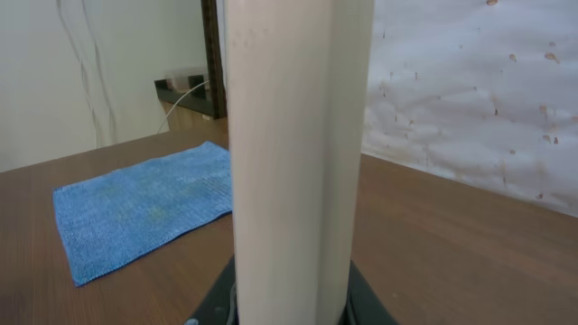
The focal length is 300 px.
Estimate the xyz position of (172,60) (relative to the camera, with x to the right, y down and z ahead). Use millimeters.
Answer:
(-549, -501, 1403)

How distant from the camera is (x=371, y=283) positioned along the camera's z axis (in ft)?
0.944

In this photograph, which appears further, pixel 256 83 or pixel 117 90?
pixel 117 90

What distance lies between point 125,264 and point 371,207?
315mm

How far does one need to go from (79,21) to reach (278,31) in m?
1.491

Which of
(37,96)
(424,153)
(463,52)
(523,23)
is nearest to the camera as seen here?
(523,23)

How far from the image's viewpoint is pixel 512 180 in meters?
0.403

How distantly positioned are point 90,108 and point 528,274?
1.514 meters

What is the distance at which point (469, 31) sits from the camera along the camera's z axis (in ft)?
1.309

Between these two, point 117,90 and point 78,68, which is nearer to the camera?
point 78,68

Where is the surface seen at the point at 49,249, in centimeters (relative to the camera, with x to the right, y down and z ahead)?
(-30.0, 10.7, 37.0)

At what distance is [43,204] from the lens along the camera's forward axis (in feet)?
1.570

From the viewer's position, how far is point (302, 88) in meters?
0.049

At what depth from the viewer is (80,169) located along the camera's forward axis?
603mm

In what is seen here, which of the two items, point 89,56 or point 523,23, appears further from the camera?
point 89,56

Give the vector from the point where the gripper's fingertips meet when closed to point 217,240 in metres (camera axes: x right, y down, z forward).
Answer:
(-0.087, 0.063, 0.266)

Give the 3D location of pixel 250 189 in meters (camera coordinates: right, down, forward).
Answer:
(-0.007, 0.004, 0.055)

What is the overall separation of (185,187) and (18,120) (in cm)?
111.9

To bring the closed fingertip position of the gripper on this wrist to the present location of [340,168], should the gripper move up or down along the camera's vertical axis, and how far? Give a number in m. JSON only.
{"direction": "up", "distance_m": 0.030}

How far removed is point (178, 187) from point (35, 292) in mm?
228

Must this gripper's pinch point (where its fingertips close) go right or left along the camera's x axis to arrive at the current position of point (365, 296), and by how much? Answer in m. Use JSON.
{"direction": "right", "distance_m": 0.018}

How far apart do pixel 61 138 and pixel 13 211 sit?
0.963m

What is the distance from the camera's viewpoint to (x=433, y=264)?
30.3 centimetres

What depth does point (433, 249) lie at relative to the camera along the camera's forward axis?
0.324m

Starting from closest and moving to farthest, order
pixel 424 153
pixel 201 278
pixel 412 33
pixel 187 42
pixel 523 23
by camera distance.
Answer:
pixel 201 278 → pixel 523 23 → pixel 412 33 → pixel 424 153 → pixel 187 42

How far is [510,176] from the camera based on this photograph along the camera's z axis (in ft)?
1.324

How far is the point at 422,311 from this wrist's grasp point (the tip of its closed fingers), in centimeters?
21.6
